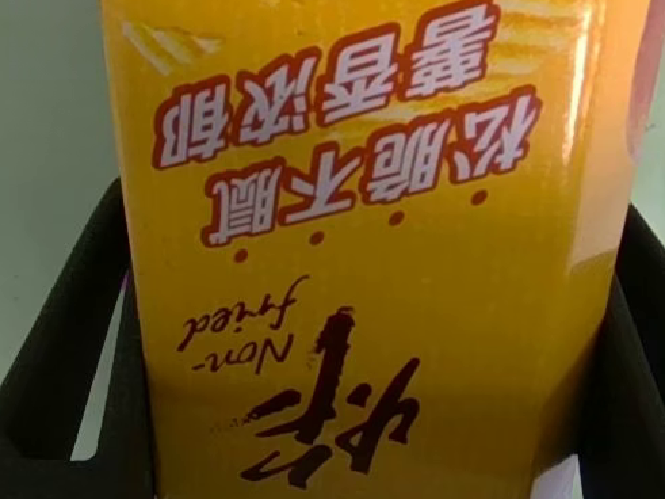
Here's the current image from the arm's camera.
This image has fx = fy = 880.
Question: I'd like the distance from the camera to the surface at [10, 320]. Give it in millimetres. Answer in JSON.
Answer: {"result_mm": 158}

Question: Distance from the surface at [455, 157] to the surface at [507, 141], in millimetres? Answer in JSON.
Answer: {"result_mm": 5}

Question: Depth reading at the yellow carton @ [352, 179], in millimetres? Answer in JSON.
Answer: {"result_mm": 83}

Question: What's the camera depth reading for the surface at [569, 185], in millimetres? Answer in JSON.
Answer: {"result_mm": 84}

Question: Compute the depth of the surface at [455, 157] in camera coordinates. Give it in millimetres. Answer in JSON.
Answer: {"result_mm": 83}

Question: Distance of the surface at [507, 141] from camera < 200mm? Answer in JSON.
Answer: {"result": true}

Question: Give the depth of the surface at [373, 224] relative to the camera. Give it in millimetres. Answer in JSON.
Answer: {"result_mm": 85}

Question: How much distance lies between the surface at [327, 378] and the yellow carton @ [352, 179], point to point, in millimetres? Answer in JSON.
Answer: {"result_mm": 23}

